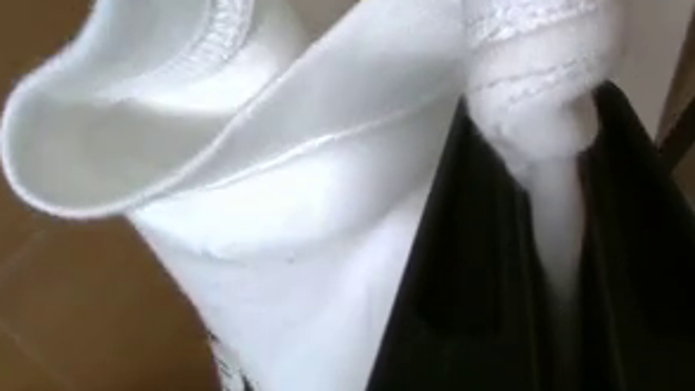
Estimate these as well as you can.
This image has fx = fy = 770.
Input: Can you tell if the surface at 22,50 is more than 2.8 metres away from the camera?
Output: no
